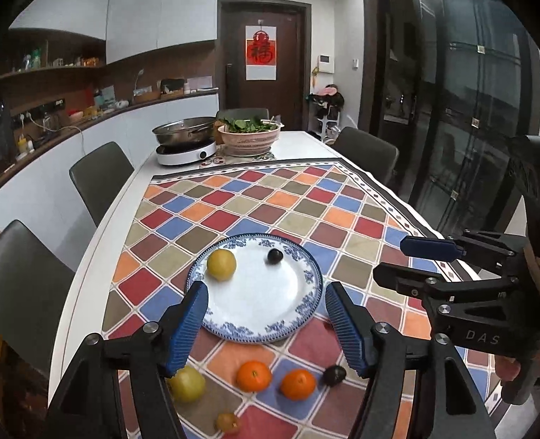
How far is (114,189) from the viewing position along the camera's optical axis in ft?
2.391

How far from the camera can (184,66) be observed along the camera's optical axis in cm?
156.7

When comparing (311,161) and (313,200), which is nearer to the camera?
(313,200)

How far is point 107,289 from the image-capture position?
0.302 metres

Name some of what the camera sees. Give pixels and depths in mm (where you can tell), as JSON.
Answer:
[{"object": "yellow fruit", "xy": [221, 264], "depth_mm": 319}, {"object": "small dark plum", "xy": [275, 256], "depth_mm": 361}, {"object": "yellow-green fruit", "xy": [188, 384], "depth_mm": 170}, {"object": "table", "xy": [103, 243], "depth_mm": 400}, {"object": "small yellowish fruit", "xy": [227, 422]}, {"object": "blue-rimmed plate", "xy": [306, 290], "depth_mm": 316}]

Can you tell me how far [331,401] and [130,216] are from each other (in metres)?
0.582

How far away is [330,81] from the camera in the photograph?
198.5 cm

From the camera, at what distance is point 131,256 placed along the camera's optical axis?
375 mm

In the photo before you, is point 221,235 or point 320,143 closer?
point 221,235

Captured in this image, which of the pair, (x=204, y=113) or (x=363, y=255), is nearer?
(x=363, y=255)

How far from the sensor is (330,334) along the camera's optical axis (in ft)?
0.862

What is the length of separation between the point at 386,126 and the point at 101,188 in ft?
7.416

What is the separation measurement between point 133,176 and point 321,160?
0.726 m

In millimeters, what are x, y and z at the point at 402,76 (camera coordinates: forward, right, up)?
(1848, 1597, 1752)

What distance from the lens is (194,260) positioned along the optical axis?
0.376 metres

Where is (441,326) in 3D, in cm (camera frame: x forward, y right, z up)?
(6.9, 8.0, -4.8)

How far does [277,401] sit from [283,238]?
0.282m

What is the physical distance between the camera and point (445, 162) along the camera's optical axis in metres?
1.039
